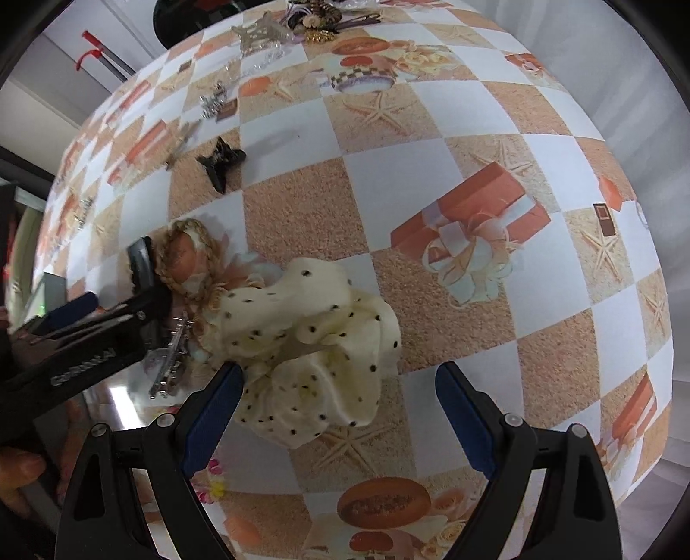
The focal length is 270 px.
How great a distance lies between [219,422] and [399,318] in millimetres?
94

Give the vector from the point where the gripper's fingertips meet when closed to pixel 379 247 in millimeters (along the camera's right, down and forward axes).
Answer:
(20, -61, 6)

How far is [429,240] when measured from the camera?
0.132 meters

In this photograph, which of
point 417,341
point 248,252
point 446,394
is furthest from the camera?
point 248,252

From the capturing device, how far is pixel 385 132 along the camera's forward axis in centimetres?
14.5

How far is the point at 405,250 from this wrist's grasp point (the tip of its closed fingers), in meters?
0.068

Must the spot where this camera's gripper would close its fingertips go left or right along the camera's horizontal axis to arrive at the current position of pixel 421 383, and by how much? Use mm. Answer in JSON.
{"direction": "right", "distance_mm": 41}

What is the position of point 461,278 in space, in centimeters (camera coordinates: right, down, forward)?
(6.4, -0.8, 12.6)

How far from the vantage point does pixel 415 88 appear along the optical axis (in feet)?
0.482

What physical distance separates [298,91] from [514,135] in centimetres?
16.5

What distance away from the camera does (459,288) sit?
0.126 m

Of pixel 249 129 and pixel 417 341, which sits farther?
pixel 249 129

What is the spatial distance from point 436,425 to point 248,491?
12.1 cm

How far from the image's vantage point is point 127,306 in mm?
111

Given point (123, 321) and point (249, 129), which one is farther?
point (249, 129)

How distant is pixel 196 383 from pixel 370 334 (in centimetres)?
11.4

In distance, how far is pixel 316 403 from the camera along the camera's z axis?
3.91 inches

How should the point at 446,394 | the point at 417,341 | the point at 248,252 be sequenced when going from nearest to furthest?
the point at 446,394 < the point at 417,341 < the point at 248,252

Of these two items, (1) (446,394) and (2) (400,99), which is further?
(2) (400,99)

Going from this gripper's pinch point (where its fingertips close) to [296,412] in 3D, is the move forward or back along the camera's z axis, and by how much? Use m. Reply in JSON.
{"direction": "back", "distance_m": 0.026}

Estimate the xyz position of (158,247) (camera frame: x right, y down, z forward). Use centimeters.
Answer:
(-13.0, -3.4, 15.9)

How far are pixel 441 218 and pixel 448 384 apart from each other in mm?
86

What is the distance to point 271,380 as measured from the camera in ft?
0.360

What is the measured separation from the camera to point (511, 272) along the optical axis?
12.2 cm

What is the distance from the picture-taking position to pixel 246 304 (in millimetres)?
109

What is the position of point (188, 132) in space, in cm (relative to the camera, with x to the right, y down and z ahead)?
(-13.2, -14.3, 17.4)

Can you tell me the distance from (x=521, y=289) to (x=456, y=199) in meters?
0.062
